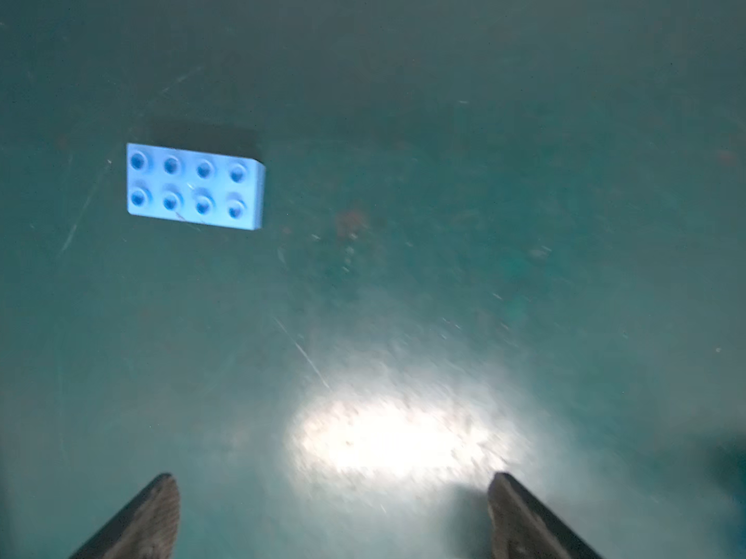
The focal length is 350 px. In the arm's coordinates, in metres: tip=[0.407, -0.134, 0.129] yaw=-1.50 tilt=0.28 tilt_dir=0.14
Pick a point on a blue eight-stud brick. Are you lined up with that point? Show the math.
Blue eight-stud brick: pixel (194, 186)
Going straight down, the gripper lands at: (337, 355)
Offset right in the picture ≈ -0.070 m
Offset up in the picture ≈ 0.089 m
Picture right, in the arm's axes = (cos(yaw), sin(yaw)) = (cos(-1.50), sin(-1.50)) = (0.071, -0.997)
Picture up, in the arm's axes = (-sin(yaw), cos(yaw)) = (0.997, 0.071)
Move = offset right × picture right + offset up × picture up = -0.070 × (0.071, -0.997) + 0.089 × (0.997, 0.071) = (0.084, 0.076) m
Target = tip + move = (0.407, -0.134) + (0.084, 0.076) = (0.491, -0.058) m
Distance to move = √(0.084² + 0.076²) = 0.113 m
Lined up (within 0.02 m)? 0.113 ≥ 0.02, so no
